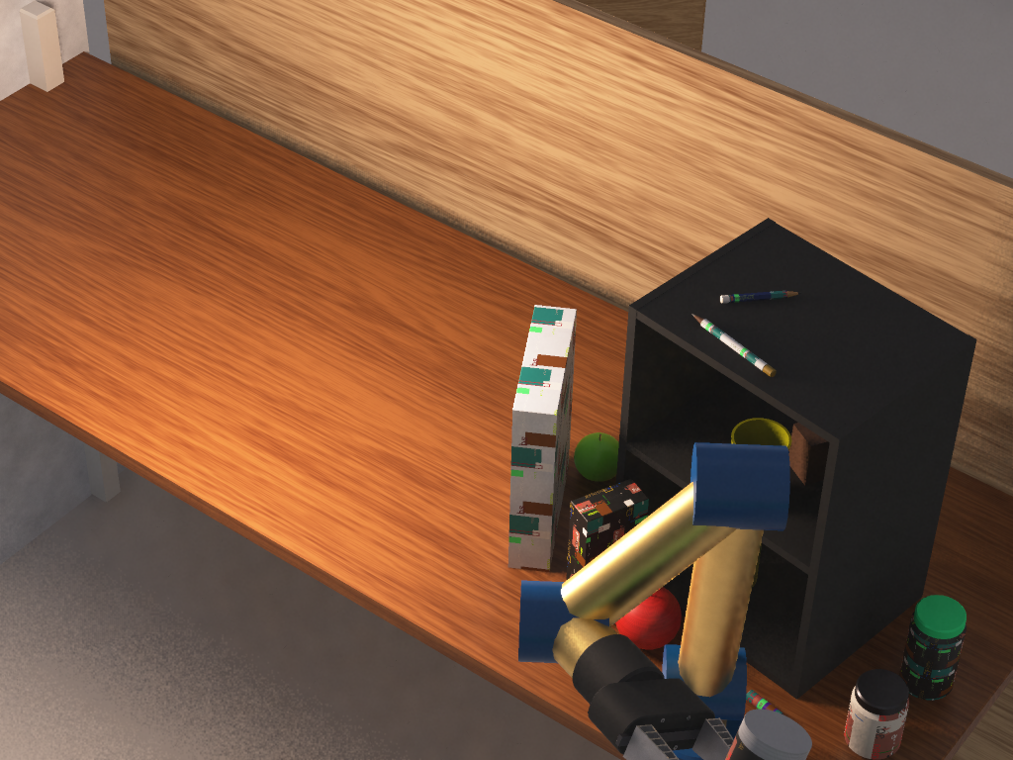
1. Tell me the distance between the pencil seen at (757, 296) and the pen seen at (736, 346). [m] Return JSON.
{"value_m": 0.10}
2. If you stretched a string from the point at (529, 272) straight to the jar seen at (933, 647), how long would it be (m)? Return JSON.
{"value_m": 0.95}
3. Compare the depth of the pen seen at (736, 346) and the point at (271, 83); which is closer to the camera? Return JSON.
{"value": "pen seen at (736, 346)"}
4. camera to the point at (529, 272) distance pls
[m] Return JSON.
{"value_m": 3.24}
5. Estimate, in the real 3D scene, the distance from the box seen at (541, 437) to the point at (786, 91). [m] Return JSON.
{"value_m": 0.61}
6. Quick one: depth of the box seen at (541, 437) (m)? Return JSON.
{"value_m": 2.63}
